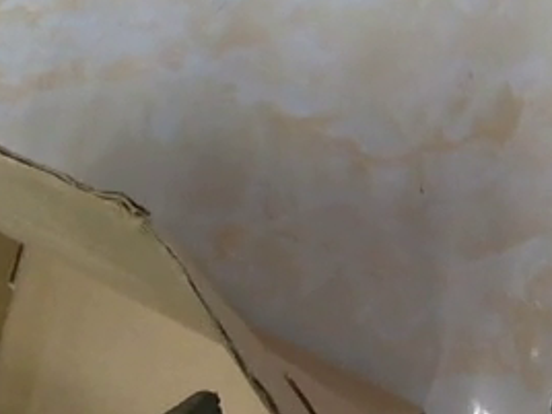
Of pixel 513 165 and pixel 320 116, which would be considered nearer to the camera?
pixel 513 165

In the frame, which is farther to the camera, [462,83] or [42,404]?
[42,404]

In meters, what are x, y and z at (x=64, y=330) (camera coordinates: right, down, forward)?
(-0.084, 0.050, 0.339)

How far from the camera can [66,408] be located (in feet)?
1.097

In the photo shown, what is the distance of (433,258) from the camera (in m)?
0.278

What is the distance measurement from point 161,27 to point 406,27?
0.104 metres

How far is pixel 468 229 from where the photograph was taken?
10.77 inches

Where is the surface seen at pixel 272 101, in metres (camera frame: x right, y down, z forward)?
(0.000, -0.039, 0.316)

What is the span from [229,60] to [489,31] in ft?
0.335

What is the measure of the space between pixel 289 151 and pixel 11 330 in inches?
5.48

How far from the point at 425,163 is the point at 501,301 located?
0.056 metres

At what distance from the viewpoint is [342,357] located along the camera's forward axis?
28.6cm

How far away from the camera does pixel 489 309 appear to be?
0.871 feet

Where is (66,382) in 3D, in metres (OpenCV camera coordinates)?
(-0.083, 0.071, 0.336)

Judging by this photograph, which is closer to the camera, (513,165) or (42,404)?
(513,165)

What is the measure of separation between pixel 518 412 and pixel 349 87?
5.21 inches

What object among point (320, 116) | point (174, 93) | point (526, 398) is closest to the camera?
point (526, 398)

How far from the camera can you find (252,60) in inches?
12.73

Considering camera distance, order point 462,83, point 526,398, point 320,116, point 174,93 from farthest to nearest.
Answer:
point 174,93
point 320,116
point 462,83
point 526,398

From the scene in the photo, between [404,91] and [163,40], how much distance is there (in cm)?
10.6

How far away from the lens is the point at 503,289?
0.265 metres

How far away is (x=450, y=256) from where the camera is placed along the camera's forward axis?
27.5 cm

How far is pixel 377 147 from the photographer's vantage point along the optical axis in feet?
0.964
